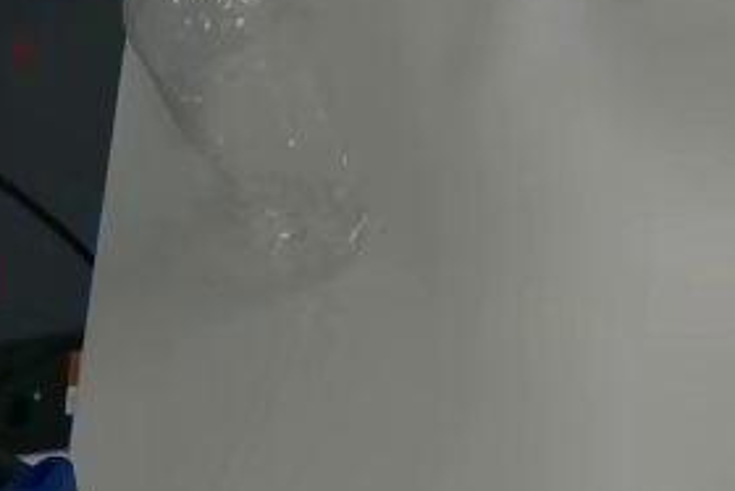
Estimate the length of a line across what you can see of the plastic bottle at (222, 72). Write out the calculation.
Real size ≈ 5.3 cm
Opposite edges: (169, 104), (306, 25)
Size in pixels = √((306 − 169)² + (104 − 25)²) = 158 px
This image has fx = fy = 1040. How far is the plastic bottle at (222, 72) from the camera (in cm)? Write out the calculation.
Depth = focal length × real size ÷ size in pixels = 1040 × 5.3 ÷ 158 = 34.9 cm
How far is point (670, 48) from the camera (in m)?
0.50
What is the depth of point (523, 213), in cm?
45.3
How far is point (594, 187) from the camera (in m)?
0.46
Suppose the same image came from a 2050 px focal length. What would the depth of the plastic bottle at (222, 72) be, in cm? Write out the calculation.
Depth = focal length × real size ÷ size in pixels = 2050 × 5.3 ÷ 158 = 68.8 cm
